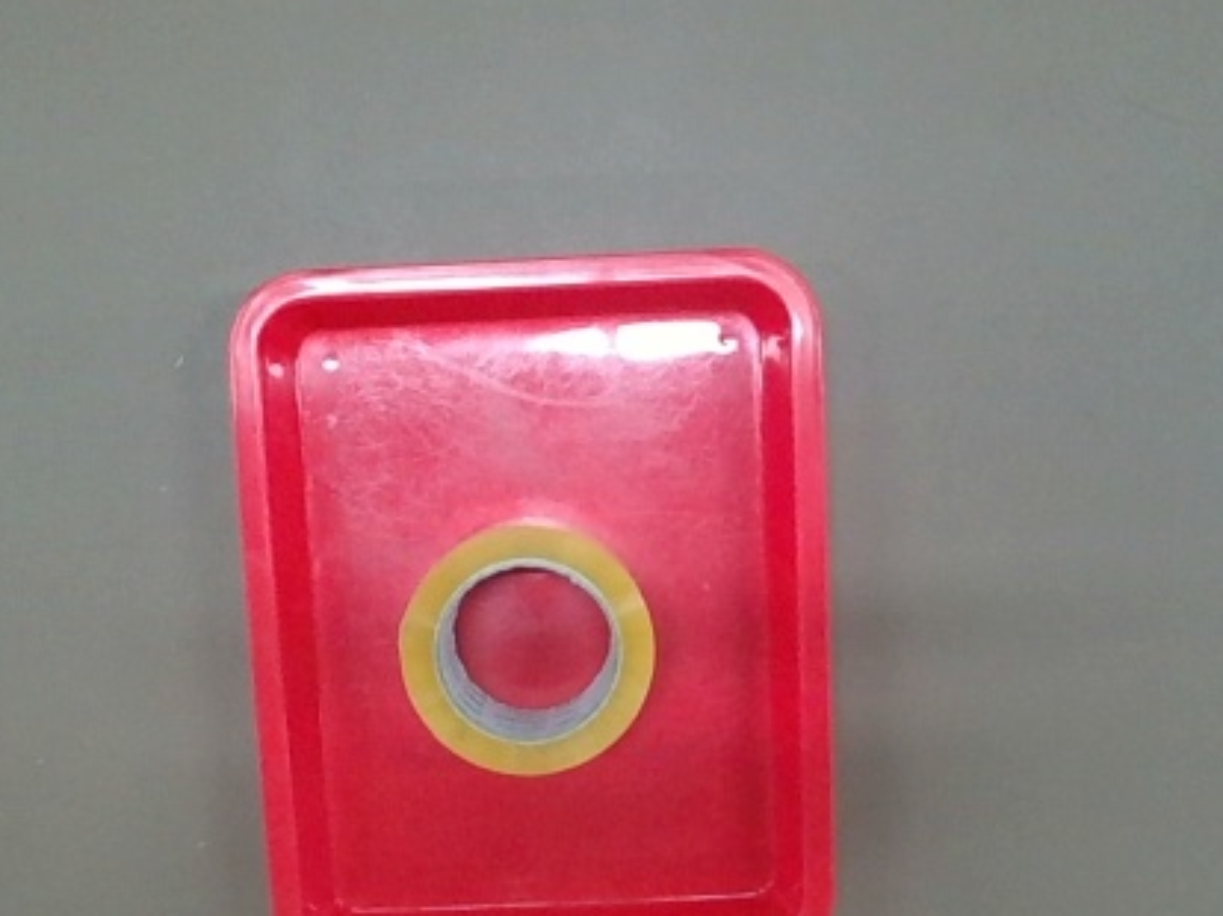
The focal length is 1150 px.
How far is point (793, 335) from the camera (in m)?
0.510
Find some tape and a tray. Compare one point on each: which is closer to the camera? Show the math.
Tape: pixel (527, 752), depth: about 50.7 cm
Tray: pixel (367, 840), depth: about 56.4 cm
Depths: 50.7 < 56.4
Answer: tape
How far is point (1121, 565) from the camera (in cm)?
54.7
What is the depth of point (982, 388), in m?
0.539
